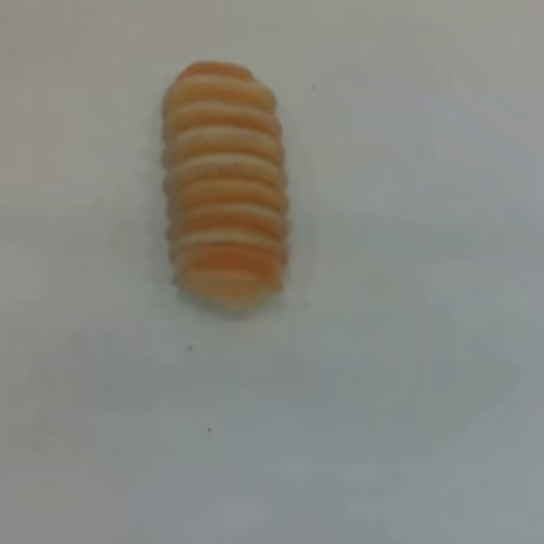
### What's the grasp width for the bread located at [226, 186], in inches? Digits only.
2.5

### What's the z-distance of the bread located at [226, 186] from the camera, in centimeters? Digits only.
44.7

